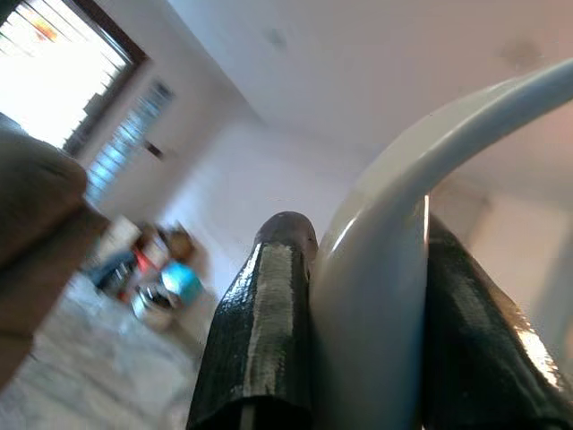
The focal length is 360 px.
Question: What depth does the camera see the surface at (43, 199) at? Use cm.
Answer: That's 84.2cm.

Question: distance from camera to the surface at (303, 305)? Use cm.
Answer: About 6.1cm.

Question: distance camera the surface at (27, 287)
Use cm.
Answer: Depth: 84.2cm.

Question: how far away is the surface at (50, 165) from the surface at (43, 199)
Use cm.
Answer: It's about 8.4cm.

